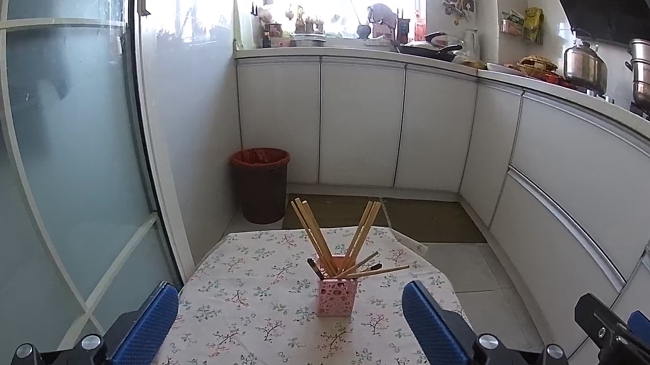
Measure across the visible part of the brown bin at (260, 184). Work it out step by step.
Physical span ≈ 37.7 cm
Edges: (253, 224), (260, 147)
Span in the image = √((260 - 253)² + (224 - 147)²) = 77 px
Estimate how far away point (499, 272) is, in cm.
91.4
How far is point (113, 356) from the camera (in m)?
0.060
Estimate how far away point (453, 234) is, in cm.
117.1
